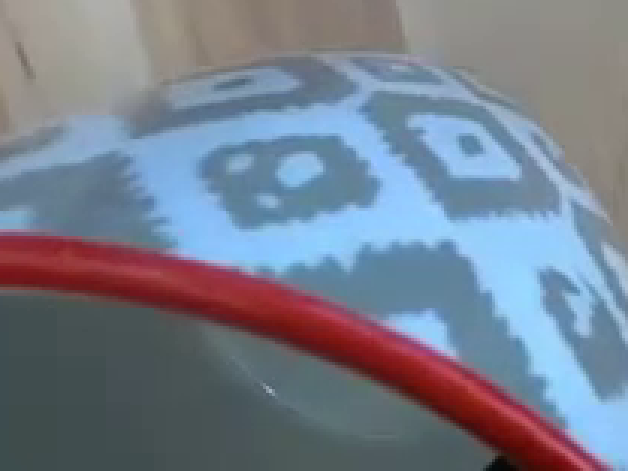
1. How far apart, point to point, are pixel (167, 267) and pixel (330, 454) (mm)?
83mm
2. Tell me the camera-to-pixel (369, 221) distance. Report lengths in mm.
76mm
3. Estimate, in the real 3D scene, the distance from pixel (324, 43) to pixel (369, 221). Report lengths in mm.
103mm
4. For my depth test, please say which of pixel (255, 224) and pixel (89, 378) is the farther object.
Pixel (89, 378)
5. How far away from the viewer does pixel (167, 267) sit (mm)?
62mm
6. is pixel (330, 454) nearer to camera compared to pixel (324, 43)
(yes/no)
Yes
